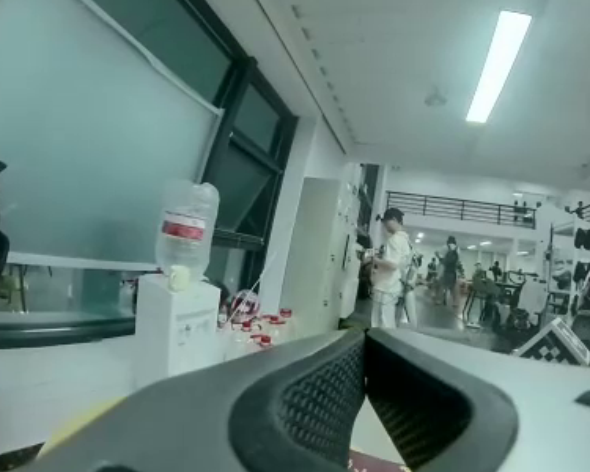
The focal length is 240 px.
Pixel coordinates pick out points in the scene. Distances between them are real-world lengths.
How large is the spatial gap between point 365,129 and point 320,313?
2.41 meters

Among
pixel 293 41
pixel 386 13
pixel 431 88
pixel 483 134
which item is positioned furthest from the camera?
pixel 483 134

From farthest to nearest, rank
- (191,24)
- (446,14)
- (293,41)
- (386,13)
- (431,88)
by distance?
1. (431,88)
2. (293,41)
3. (191,24)
4. (386,13)
5. (446,14)

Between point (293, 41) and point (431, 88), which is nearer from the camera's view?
point (293, 41)

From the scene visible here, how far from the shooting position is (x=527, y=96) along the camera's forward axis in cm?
129.8

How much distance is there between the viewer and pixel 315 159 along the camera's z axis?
8.589ft

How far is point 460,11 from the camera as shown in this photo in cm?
94.3

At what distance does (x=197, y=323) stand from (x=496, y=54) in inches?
89.46

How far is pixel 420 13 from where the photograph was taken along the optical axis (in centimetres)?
110.0

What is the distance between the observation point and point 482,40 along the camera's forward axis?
105.9 cm

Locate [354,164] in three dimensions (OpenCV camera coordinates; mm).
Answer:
(1022, -1271, 3979)

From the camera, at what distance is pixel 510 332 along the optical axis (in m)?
2.17

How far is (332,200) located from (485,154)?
2387 mm

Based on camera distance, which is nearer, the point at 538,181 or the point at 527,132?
the point at 527,132

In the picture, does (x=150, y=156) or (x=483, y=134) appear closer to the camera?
(x=150, y=156)

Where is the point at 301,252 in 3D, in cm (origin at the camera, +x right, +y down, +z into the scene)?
(5.7, 16.0, 232.9)

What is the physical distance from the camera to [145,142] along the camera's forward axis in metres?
1.33

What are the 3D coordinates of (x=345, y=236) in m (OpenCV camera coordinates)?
(0.547, 0.012, 2.578)

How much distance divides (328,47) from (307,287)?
2.21 metres

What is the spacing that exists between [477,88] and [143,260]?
2614 mm

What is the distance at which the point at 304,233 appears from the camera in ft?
7.68

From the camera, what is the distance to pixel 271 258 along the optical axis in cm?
244.1

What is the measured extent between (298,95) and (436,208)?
379.8cm
